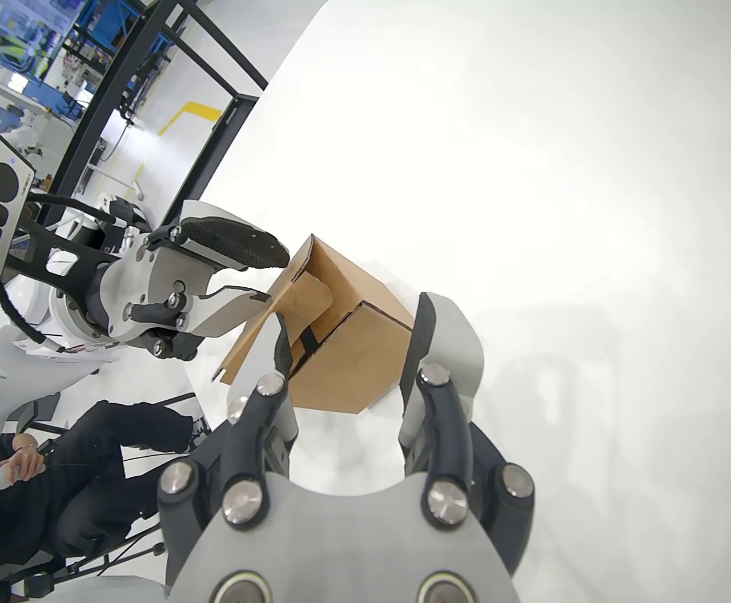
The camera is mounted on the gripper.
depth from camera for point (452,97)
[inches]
Maybe 10.2 in.
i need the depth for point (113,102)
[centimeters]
Its depth is about 54.9 cm.
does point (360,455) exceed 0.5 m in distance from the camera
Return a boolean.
false
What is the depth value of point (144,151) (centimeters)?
Around 235.5 cm.
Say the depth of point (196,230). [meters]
I'd estimate 0.153 m.
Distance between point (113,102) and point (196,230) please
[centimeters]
Straight line: 69.9 cm.
